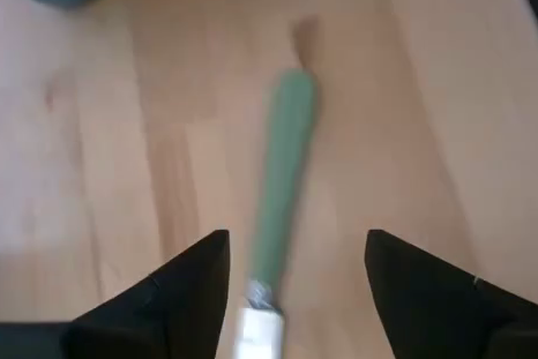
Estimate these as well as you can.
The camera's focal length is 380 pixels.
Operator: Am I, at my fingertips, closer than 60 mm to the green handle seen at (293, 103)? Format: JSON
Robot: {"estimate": false}
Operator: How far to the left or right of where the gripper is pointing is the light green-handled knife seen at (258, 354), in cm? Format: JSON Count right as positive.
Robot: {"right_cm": -1.3}
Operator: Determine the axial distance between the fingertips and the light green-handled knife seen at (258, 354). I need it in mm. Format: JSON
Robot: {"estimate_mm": 33}
